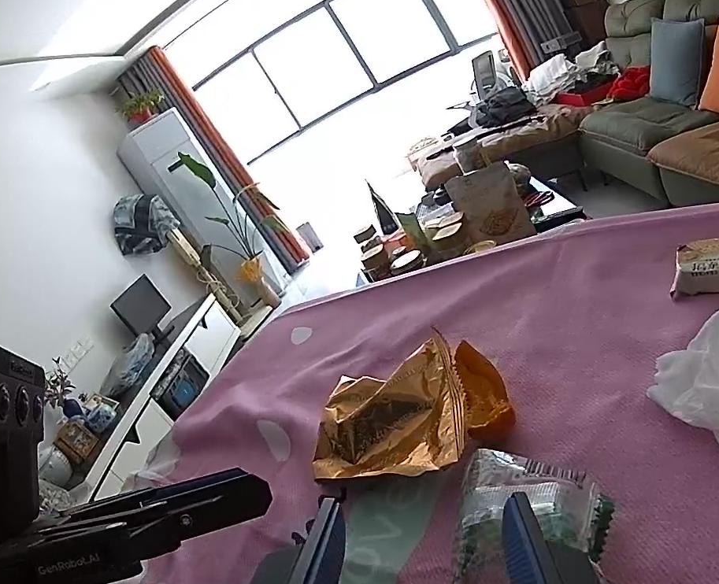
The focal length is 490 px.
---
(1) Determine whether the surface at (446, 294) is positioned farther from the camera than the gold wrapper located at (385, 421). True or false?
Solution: True.
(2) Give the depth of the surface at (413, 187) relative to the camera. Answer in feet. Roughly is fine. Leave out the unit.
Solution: 13
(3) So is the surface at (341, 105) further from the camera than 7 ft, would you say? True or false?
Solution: True.
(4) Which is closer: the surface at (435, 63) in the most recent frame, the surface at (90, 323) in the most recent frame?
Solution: surface at (90, 323) in the most recent frame
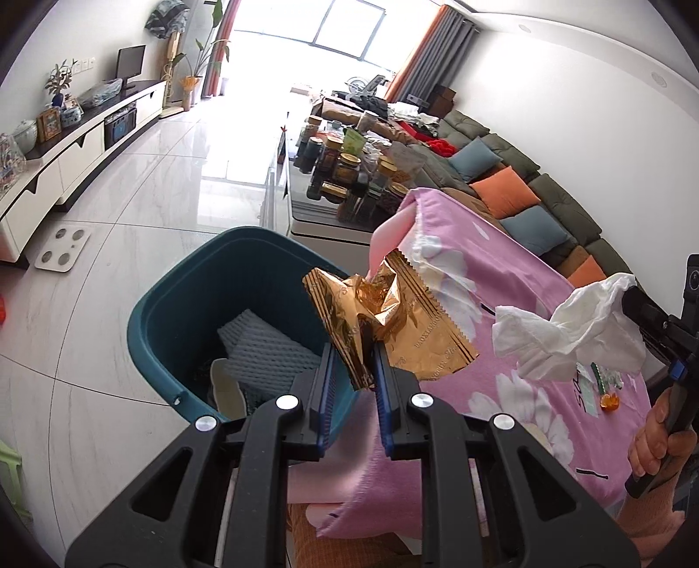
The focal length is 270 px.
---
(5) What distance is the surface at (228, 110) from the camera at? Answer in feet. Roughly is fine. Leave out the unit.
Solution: 7
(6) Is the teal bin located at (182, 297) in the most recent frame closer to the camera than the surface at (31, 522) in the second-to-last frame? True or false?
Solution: False.
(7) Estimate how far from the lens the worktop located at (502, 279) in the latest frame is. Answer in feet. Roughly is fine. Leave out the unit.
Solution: 1
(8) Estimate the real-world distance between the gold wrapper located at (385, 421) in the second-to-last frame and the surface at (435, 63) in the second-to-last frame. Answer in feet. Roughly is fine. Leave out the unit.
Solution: 15
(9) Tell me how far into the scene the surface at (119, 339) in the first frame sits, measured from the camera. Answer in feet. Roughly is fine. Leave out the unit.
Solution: 8
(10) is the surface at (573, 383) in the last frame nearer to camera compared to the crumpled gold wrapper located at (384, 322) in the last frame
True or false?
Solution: False.
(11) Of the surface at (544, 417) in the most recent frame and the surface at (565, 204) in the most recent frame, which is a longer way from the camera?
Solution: surface at (565, 204) in the most recent frame
